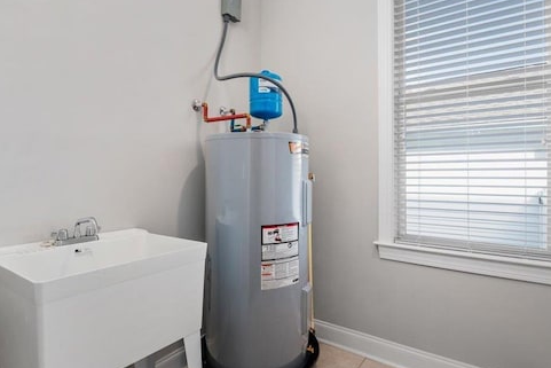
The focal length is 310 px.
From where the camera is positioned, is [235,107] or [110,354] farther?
[235,107]

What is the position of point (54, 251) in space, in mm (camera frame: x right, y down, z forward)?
(-776, 237, 1121)

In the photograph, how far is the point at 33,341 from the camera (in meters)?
0.84

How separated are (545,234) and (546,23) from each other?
95cm

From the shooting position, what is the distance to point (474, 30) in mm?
1473

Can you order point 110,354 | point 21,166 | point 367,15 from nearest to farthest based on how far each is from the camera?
point 110,354, point 21,166, point 367,15

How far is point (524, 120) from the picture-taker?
4.46 feet

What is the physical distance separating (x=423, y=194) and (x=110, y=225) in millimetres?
1560

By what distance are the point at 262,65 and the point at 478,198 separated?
63.7 inches

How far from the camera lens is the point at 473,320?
1.49 meters

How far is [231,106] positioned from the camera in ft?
6.49

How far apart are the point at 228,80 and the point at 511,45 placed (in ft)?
4.99

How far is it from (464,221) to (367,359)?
96 centimetres

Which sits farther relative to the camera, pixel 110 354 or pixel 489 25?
pixel 489 25

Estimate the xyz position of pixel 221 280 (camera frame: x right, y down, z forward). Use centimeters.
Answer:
(-25, 46, 148)

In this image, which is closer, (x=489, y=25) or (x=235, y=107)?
(x=489, y=25)

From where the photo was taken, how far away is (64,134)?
4.06 ft

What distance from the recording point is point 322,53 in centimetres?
193

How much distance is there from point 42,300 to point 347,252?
4.86ft

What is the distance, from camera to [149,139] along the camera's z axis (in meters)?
1.53

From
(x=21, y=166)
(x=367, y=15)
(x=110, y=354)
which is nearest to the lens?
(x=110, y=354)

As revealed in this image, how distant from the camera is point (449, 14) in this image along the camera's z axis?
1537 mm

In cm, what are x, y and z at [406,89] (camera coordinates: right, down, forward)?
(74, -53, 168)
